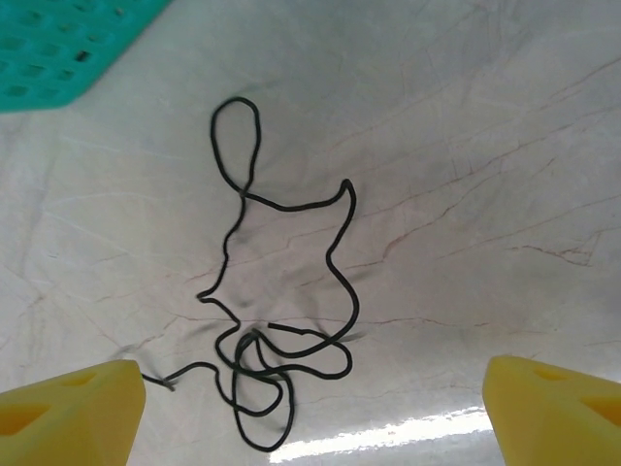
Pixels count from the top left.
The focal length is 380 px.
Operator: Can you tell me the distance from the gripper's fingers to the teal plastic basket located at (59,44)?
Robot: about 0.132 m
